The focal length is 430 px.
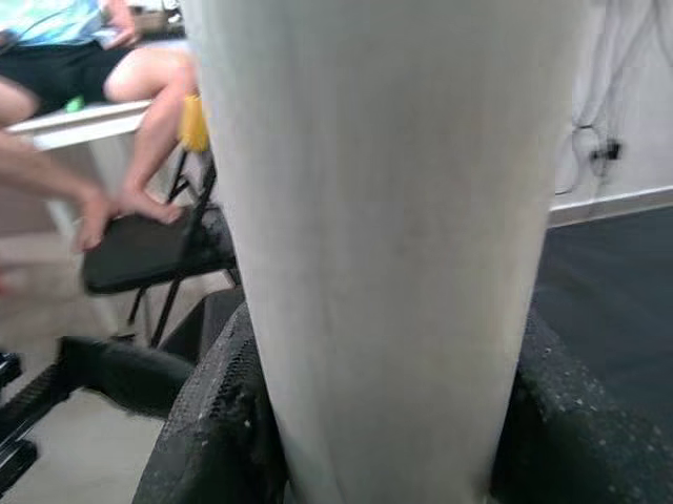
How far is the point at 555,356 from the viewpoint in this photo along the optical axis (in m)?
0.065

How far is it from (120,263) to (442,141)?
933 mm

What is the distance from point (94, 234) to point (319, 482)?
1007 millimetres

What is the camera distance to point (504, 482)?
67mm

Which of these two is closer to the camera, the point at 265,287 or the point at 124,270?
the point at 265,287

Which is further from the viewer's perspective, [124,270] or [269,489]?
[124,270]

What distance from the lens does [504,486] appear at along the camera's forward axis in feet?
0.219

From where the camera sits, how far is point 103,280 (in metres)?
0.835

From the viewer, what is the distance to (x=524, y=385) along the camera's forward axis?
6.1cm

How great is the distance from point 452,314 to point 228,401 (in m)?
0.034

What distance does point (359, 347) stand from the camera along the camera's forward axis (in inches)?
2.06

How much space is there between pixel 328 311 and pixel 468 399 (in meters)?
0.022

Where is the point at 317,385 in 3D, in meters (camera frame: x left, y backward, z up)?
(0.002, -0.055, -0.018)

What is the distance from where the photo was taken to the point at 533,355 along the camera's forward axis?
0.065 m

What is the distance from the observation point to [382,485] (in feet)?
0.200

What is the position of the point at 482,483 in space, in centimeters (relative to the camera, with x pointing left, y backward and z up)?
(-2.3, -6.7, -3.8)

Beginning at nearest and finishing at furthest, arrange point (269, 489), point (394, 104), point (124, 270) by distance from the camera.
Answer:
1. point (394, 104)
2. point (269, 489)
3. point (124, 270)

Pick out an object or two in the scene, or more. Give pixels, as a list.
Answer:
- leg (390,230)
